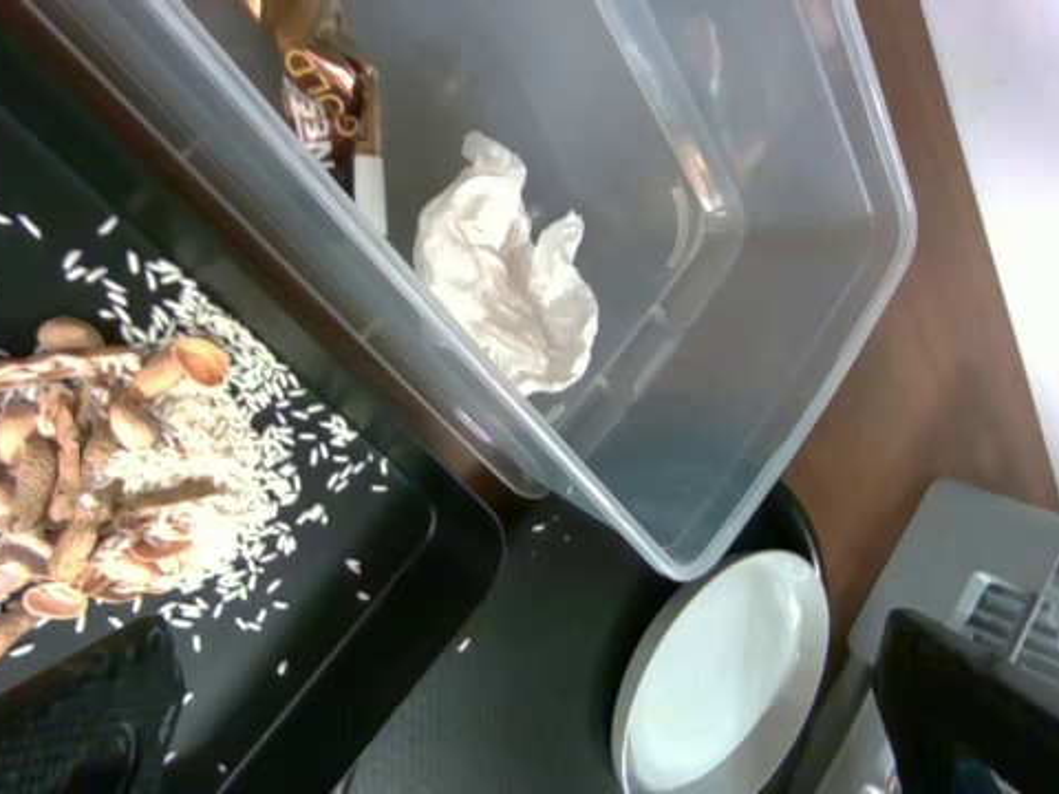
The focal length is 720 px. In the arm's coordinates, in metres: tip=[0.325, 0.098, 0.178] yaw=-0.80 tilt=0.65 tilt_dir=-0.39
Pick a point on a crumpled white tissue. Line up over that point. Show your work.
Crumpled white tissue: pixel (510, 254)
Where the gripper would land: (220, 401)
Error right in the image ≈ 0.092 m
Error up in the image ≈ 0.049 m
Image right, in the arm's axes = (cos(yaw), sin(yaw)) = (cos(-0.80), sin(-0.80)) = (0.697, -0.717)
Image up, in the arm's axes = (-sin(yaw), cos(yaw)) = (0.717, 0.697)
Move = error right * image right + error up * image up = 0.092 * (0.697, -0.717) + 0.049 * (0.717, 0.697) = (0.099, -0.032) m
New position = tip + move = (0.325, 0.098) + (0.099, -0.032) = (0.424, 0.066) m
Distance to move = sqrt(0.099^2 + (-0.032)^2) = 0.104 m
Already lined up (within 0.02 m)? 0.104 >= 0.02, so no
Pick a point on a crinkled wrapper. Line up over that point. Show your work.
Crinkled wrapper: pixel (327, 100)
Where the gripper would land: (220, 401)
Error right in the image ≈ 0.031 m
Error up in the image ≈ 0.095 m
Image right, in the arm's axes = (cos(yaw), sin(yaw)) = (cos(-0.80), sin(-0.80)) = (0.697, -0.717)
Image up, in the arm's axes = (-sin(yaw), cos(yaw)) = (0.717, 0.697)
Move = error right * image right + error up * image up = 0.031 * (0.697, -0.717) + 0.095 * (0.717, 0.697) = (0.090, 0.044) m
New position = tip + move = (0.325, 0.098) + (0.090, 0.044) = (0.415, 0.142) m
Distance to move = sqrt(0.090^2 + 0.044^2) = 0.100 m
Already lined up (within 0.02 m)? 0.100 >= 0.02, so no
